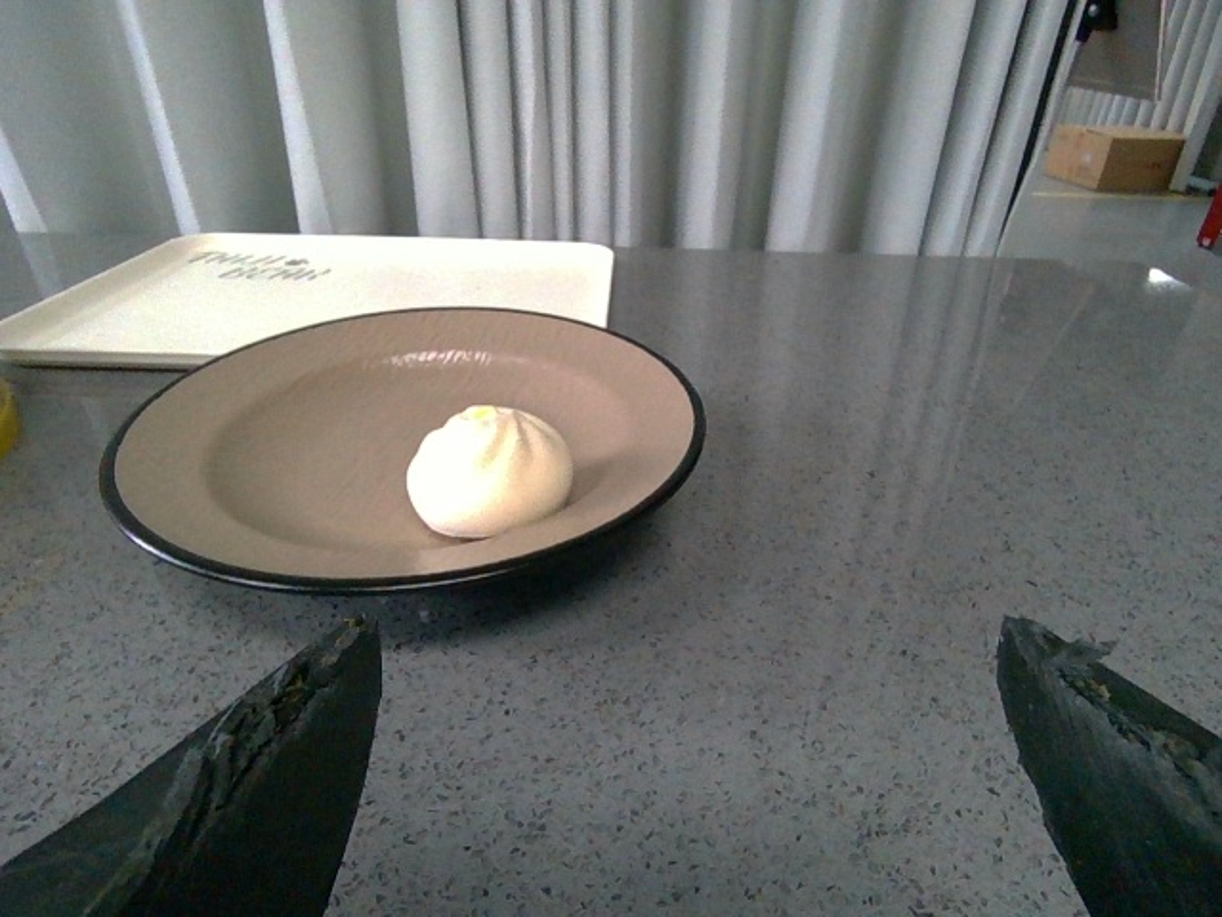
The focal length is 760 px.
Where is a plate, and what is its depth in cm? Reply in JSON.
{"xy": [256, 476], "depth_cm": 29.9}
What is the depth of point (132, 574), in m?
0.29
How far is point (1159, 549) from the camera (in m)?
0.31
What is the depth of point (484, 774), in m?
0.21
